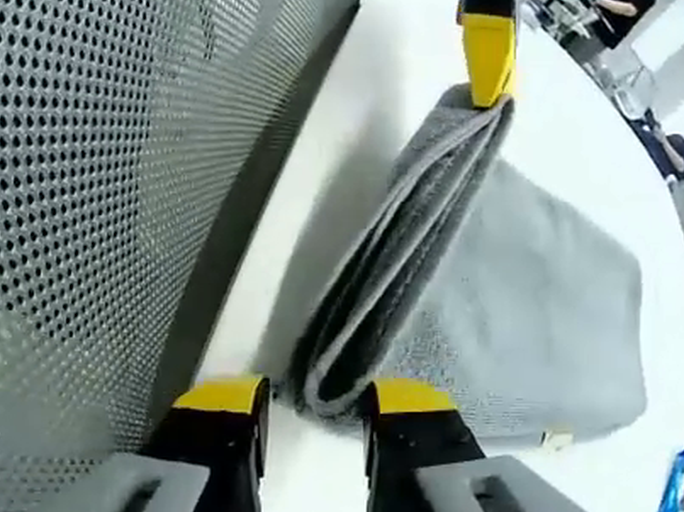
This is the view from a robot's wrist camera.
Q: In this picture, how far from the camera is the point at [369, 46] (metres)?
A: 0.30
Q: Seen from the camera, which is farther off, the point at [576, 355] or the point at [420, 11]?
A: point at [420, 11]
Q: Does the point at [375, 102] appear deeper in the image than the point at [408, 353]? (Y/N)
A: Y.
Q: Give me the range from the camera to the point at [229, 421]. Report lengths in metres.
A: 0.08
